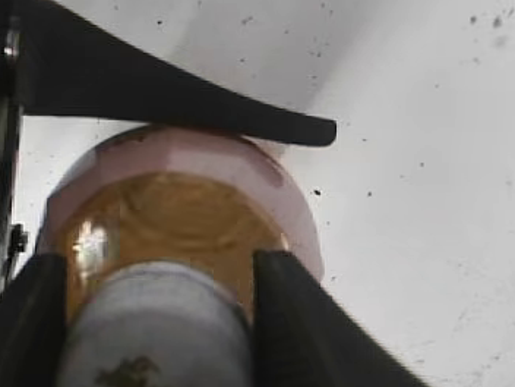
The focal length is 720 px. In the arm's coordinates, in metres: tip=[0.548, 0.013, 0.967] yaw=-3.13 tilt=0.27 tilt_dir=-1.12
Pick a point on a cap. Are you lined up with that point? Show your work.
Cap: at (154, 378)
Going straight down, the gripper lands at: (163, 310)
Offset right in the picture ≈ 0.002 m
Offset up in the picture ≈ 0.002 m
Picture right, in the arm's axes = (cos(yaw), sin(yaw)) = (cos(-3.13), sin(-3.13)) = (-1.000, -0.012)
Picture up, in the arm's axes = (-sin(yaw), cos(yaw)) = (0.012, -1.000)
Move = offset right · picture right + offset up · picture up = 0.002 · (-1.000, -0.012) + 0.002 · (0.012, -1.000) = (-0.002, -0.002) m
Goal = tip + move = (0.548, 0.013) + (-0.002, -0.002) = (0.546, 0.011) m
Length of the move = √((-0.002)² + (-0.002)²) = 0.003 m
Lined up (within 0.02 m)? 0.003 < 0.02, so yes
